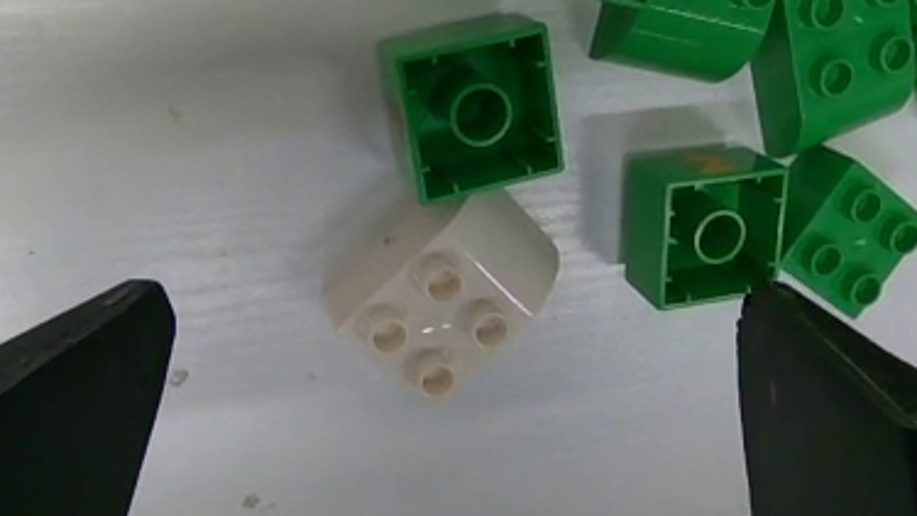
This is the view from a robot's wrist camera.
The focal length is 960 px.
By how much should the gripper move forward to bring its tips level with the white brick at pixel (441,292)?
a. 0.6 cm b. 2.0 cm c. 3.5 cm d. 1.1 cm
c
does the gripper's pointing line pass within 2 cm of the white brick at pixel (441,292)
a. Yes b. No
b
